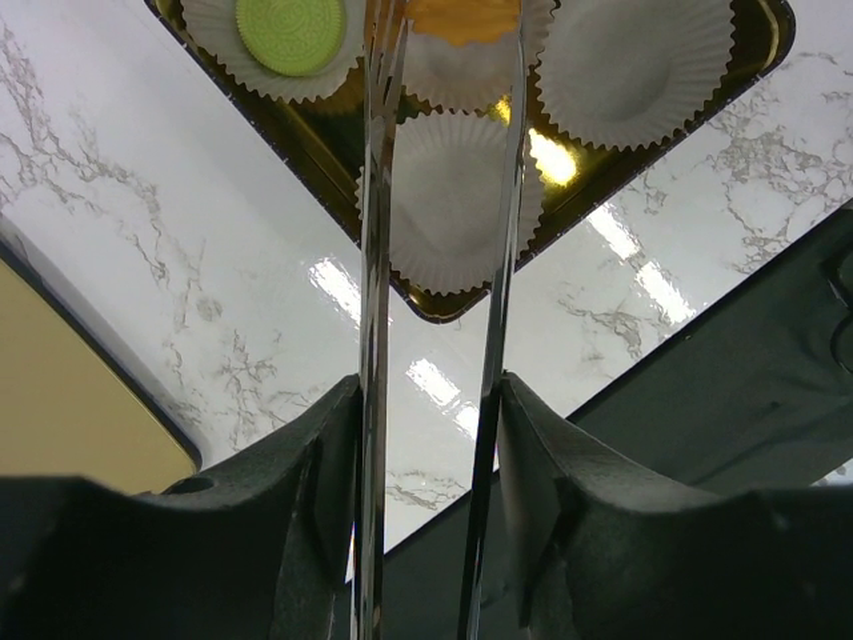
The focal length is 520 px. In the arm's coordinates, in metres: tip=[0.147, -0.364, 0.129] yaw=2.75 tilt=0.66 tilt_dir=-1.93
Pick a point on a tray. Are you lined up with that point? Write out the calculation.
Tray: at (321, 146)
Where the gripper would land if it went straight down: (434, 332)
Offset right in the image: about -0.048 m
Offset up in the image: about 0.075 m
Image right, in the arm's axes = (cos(yaw), sin(yaw)) = (cos(2.75), sin(2.75)) = (-0.924, 0.382)
Image up, in the arm's axes = (-sin(yaw), cos(yaw)) = (-0.382, -0.924)
Move = offset right * image right + offset up * image up = -0.048 * (-0.924, 0.382) + 0.075 * (-0.382, -0.924) = (0.016, -0.088) m
Target = tip + move = (0.147, -0.364) + (0.016, -0.088) = (0.163, -0.452) m
Distance to move = sqrt(0.016^2 + (-0.088)^2) = 0.089 m
Lined up (within 0.02 m)? 0.089 >= 0.02, so no
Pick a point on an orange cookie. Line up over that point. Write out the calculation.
Orange cookie: at (460, 23)
Where the gripper would land if it went straight down: (434, 332)
Offset right in the image: about 0.010 m
Offset up in the image: about 0.119 m
Image right, in the arm's axes = (cos(yaw), sin(yaw)) = (cos(2.75), sin(2.75)) = (-0.924, 0.382)
Image up, in the arm's axes = (-sin(yaw), cos(yaw)) = (-0.382, -0.924)
Move = offset right * image right + offset up * image up = 0.010 * (-0.924, 0.382) + 0.119 * (-0.382, -0.924) = (-0.055, -0.106) m
Target = tip + move = (0.147, -0.364) + (-0.055, -0.106) = (0.092, -0.470) m
Distance to move = sqrt((-0.055)^2 + (-0.106)^2) = 0.119 m
Lined up before moving (within 0.02 m)? 0.119 >= 0.02, so no
